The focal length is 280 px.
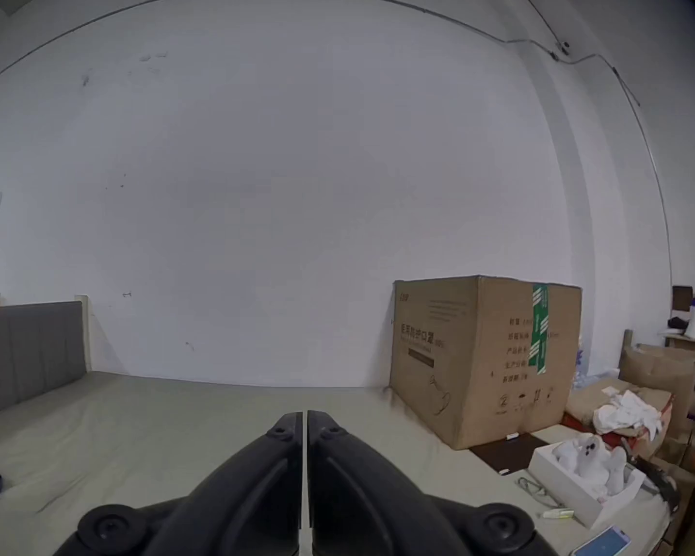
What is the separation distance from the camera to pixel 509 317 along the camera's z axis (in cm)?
69.8

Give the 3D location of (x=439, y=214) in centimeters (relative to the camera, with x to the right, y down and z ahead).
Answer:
(46.4, -32.1, 133.0)

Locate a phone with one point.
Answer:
[601,547]

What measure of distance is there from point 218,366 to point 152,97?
4.912ft

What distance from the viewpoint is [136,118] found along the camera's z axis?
1026 mm

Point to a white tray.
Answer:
(580, 488)

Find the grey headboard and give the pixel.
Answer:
(11,358)

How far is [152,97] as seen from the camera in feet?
3.440

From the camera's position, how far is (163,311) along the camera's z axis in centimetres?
103.3

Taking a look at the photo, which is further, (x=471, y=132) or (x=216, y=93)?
(x=471, y=132)

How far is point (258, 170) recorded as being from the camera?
1157mm

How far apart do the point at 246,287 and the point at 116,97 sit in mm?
1450

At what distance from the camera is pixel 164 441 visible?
52.8cm

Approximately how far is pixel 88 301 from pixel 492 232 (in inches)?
84.27

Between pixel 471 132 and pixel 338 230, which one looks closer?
pixel 338 230

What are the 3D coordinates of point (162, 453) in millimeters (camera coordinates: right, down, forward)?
(-442, 432, 472)

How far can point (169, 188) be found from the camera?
1.062 m

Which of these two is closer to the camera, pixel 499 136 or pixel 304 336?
pixel 304 336

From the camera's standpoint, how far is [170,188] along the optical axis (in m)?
1.064

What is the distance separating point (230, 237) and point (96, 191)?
0.827 meters
